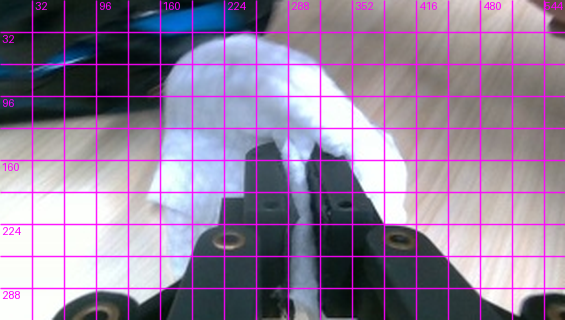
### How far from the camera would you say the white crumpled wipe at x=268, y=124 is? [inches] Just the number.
3.2

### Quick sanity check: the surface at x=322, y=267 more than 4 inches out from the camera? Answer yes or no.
no

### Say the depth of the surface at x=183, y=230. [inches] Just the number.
3.7

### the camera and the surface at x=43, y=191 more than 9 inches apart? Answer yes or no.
no

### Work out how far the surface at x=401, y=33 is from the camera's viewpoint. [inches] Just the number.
7.0

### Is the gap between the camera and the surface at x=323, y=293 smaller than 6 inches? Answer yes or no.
yes

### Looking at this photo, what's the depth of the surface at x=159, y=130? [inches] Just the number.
4.7

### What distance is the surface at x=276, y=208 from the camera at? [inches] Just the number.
2.6

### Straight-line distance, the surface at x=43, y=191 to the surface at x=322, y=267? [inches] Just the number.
3.1

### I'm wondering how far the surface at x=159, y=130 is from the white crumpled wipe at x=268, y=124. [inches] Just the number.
2.1

